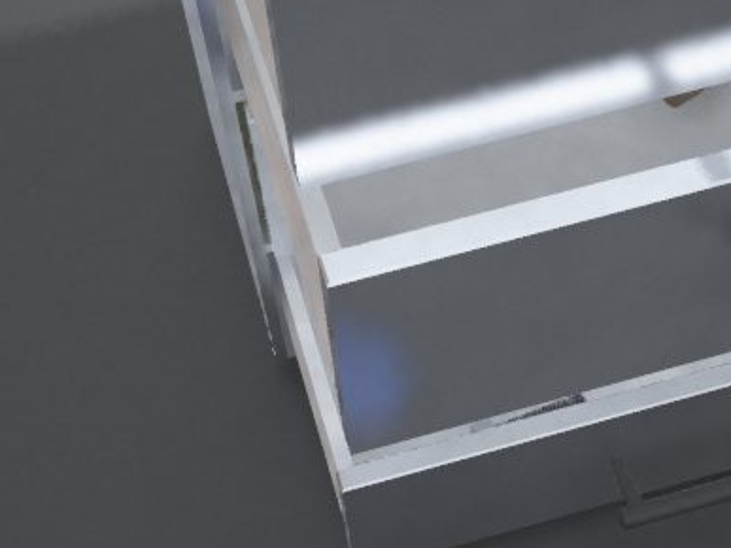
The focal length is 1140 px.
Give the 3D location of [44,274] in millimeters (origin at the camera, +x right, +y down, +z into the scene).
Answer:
(-219, 1, 770)

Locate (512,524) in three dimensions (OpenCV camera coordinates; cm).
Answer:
(8.0, 13.7, 63.3)

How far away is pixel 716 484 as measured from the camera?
587 millimetres

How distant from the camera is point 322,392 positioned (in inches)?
23.50

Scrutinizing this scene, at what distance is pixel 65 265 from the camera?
2.538 ft

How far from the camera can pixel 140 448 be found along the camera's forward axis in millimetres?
690

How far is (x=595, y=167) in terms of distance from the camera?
0.48 m

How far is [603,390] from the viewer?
0.69 m

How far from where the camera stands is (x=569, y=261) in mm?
348

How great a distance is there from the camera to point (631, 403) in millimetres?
562

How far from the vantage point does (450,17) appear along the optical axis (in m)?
0.29
